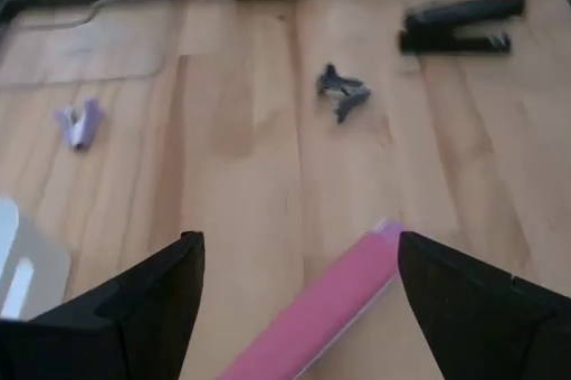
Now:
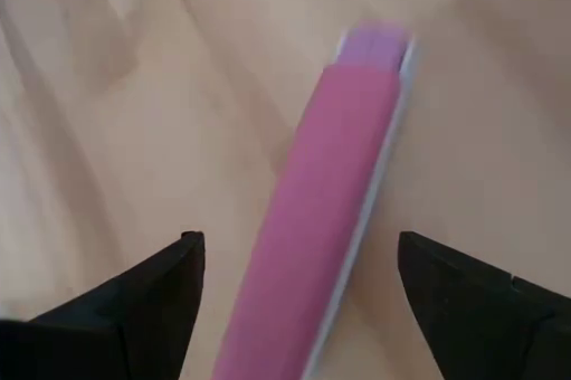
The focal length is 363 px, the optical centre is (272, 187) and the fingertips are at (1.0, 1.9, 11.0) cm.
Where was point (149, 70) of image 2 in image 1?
[253, 164]
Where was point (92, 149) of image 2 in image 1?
[191, 187]
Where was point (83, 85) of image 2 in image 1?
[207, 145]
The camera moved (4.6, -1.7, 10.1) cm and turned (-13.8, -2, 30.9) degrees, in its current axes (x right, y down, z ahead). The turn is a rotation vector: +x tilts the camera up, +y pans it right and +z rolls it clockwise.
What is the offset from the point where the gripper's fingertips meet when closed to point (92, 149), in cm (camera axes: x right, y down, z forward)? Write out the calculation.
Same point in image 1: (191, 187)
Lens distortion: small
Corrected for the turn = (191, 187) rotated by (13.8, 2, -30.9) degrees = (191, 142)
Shift in x = 191 - 92 = 99 px
Pixels from centre = 191 - 272 = -81 px
Depth = (focal length × move right - pixels from centre × move ahead) / shift = (363 × 4.6 - (-81) × 10.1) / 99 = (1669.8 - (-818.1)) / 99 = 2487.9 / 99 = 25.1 cm
Right of the camera = (x - centre x) × depth / focal length = (92 - 272) × 25.1 / 363 = -12.4 cm
Down from the camera = (y - centre y) × depth / focal length = (149 - 187) × 25.1 / 363 = -2.6 cm
From the fingertips = (right, down, depth) - fingertips = (-12.4, -2.6, 25.1) - (1.0, 1.9, 11.0) = (-13.4, -4.5, 14.1) cm
Would the fingertips close on that exact spot? no
